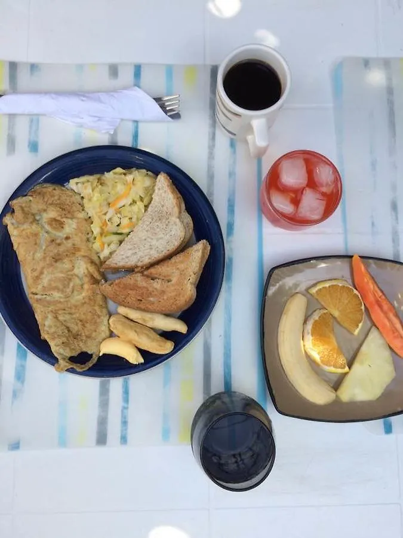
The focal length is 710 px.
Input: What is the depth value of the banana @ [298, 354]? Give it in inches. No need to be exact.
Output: around 32 inches
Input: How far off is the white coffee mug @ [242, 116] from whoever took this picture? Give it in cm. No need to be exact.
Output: around 76 centimeters
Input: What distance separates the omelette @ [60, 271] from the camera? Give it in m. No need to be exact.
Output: around 0.80 meters
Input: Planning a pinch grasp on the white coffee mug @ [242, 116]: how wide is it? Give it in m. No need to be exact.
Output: around 0.07 meters
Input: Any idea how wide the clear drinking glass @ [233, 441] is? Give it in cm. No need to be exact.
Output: around 9 centimeters
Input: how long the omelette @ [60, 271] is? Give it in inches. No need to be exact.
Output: around 8 inches
